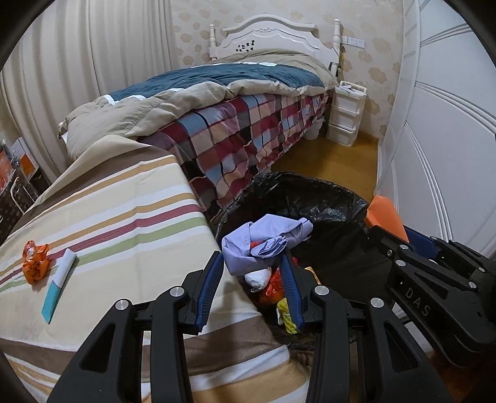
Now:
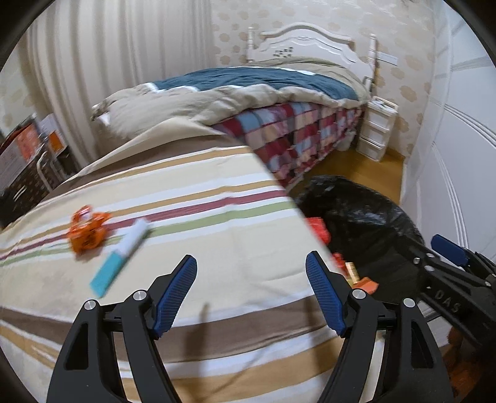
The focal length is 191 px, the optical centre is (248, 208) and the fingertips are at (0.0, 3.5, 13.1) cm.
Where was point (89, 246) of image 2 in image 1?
[38, 277]
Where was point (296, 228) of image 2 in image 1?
[202, 250]
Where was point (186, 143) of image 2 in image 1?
[119, 160]
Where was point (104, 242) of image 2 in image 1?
[49, 273]
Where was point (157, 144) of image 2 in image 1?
[92, 166]
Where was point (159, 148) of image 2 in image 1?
[96, 169]
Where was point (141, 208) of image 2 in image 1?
[75, 236]
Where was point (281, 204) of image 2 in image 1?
[191, 221]
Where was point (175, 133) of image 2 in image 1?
[107, 152]
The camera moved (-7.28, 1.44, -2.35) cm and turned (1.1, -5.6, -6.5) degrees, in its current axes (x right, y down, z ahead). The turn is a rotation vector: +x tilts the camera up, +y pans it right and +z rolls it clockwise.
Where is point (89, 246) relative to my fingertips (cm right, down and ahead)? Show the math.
Match in image 1: (38, 277)
Lens distortion: too large to triangulate
Depth by eye ≈ 14.9 cm
Right of the camera ≈ -17.2 cm
Down from the camera ≈ 4.1 cm
Offset = (right, down, depth) − fingertips = (-17.2, 4.1, 14.9) − (0.0, 3.5, 13.1) = (-17.2, 0.6, 1.8) cm
Between the fingers? no
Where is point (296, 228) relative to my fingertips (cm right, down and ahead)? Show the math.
Match in image 1: (202, 250)
Lens distortion: small
Without the rotation = (202, 250) rotated by (-1.1, 5.6, 6.5) degrees = (217, 249)
Disparity in x = 217 − 296 = -79 px
Pixels from centre = 217 − 248 = -31 px
Depth = (focal length × move right − pixels from centre × move ahead) / disparity = (191 × (-7.28) − (-31) × (-2.35)) / (-79) = (-1390.48 − 72.85) / (-79) = -1463.33 / (-79) = 18.5 cm
Right of the camera = (x − centre x) × depth / focal length = (296 − 248) × 18.5 / 191 = 4.6 cm
Down from the camera = (y − centre y) × depth / focal length = (228 − 208) × 18.5 / 191 = 1.9 cm
Offset = (right, down, depth) − fingertips = (4.6, 1.9, 18.5) − (0.0, 3.5, 13.1) = (4.6, -1.6, 5.4) cm
Between the fingers? no
